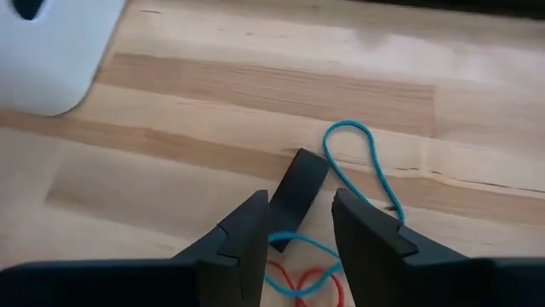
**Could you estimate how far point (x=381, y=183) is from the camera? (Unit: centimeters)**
Looks like 16.2 cm.

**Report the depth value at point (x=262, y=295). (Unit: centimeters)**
14.9 cm, roughly.

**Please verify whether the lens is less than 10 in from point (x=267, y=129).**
yep

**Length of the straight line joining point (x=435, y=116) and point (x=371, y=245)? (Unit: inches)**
Just about 5.3 in.

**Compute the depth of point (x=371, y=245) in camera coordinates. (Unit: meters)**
I'd estimate 0.070 m.

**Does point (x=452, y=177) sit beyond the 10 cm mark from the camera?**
yep

